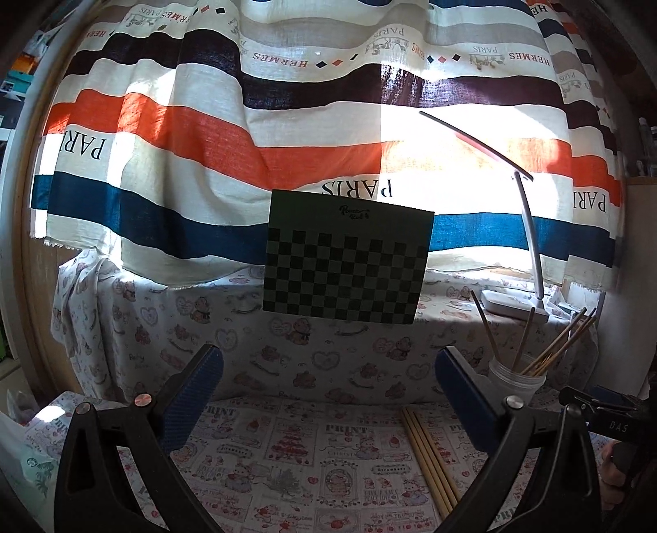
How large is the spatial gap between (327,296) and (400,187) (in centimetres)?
25.0

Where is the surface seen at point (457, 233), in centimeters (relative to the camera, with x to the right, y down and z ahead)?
(22.7, -7.0, 39.5)

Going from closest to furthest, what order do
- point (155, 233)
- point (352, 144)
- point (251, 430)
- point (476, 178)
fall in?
point (251, 430), point (155, 233), point (352, 144), point (476, 178)

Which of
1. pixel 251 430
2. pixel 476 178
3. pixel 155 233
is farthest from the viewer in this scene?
pixel 476 178

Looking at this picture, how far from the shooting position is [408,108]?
34.2 centimetres

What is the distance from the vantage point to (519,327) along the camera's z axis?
313 millimetres

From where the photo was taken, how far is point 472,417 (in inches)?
2.62

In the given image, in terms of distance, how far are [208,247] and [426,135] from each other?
0.401 meters

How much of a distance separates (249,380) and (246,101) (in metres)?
0.397

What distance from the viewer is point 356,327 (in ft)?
0.988

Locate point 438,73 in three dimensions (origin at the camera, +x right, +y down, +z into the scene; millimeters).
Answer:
(211, -381, 330)

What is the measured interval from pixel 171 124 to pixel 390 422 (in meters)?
0.499

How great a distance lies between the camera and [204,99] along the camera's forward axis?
0.230 m

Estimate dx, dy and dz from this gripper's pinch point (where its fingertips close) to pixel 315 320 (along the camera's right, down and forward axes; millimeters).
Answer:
(-14, 21, 169)

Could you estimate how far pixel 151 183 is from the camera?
266 millimetres

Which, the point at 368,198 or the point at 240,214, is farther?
the point at 368,198

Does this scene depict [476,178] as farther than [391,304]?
Yes

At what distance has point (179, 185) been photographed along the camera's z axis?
0.268 m

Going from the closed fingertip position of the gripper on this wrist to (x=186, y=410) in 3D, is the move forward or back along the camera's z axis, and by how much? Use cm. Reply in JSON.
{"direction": "back", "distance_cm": 6.1}

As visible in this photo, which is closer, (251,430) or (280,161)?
(251,430)

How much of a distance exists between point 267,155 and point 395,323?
0.883 feet

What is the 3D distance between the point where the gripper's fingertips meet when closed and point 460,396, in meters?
0.074

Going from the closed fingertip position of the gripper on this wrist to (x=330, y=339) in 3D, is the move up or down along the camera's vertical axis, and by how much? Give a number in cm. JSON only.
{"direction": "down", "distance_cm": 4.6}

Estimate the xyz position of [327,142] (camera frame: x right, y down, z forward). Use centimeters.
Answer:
(0.1, -17.3, 29.9)

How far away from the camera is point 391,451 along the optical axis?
24.0 centimetres

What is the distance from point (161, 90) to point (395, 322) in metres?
0.455

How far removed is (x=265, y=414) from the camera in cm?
28.6
